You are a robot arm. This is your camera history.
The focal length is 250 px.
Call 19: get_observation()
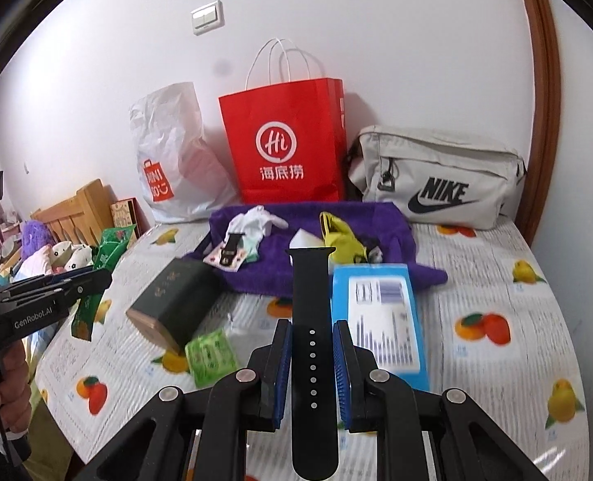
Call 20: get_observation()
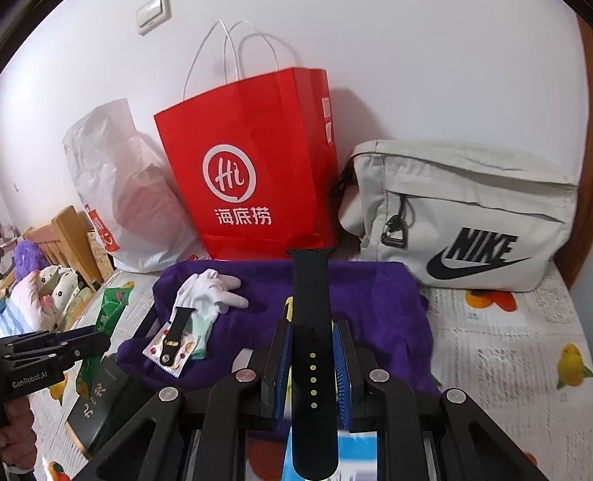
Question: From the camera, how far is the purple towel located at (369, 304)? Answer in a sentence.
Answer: From the viewpoint of this photo, the purple towel located at (369, 304) is 11.0 inches away.

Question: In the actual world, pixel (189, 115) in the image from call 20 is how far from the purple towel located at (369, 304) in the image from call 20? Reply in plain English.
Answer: Straight-line distance, pixel (189, 115) in the image from call 20 to the purple towel located at (369, 304) in the image from call 20: 13.1 inches.

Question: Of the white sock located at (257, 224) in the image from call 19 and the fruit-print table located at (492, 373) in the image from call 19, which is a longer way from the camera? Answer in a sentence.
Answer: From the camera's viewpoint, the farther of the white sock located at (257, 224) in the image from call 19 and the fruit-print table located at (492, 373) in the image from call 19 is the white sock.

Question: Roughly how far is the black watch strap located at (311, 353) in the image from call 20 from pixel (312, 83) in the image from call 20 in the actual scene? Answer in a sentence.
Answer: The black watch strap located at (311, 353) in the image from call 20 and pixel (312, 83) in the image from call 20 sit about 11.3 inches from each other.

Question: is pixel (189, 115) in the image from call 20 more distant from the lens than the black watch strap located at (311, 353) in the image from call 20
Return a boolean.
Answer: true

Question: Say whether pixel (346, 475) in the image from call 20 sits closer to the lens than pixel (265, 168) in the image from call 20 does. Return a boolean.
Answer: true

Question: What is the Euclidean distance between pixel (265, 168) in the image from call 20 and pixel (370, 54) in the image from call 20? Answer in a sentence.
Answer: As the crow flies, pixel (265, 168) in the image from call 20 to pixel (370, 54) in the image from call 20 is 9.1 inches.

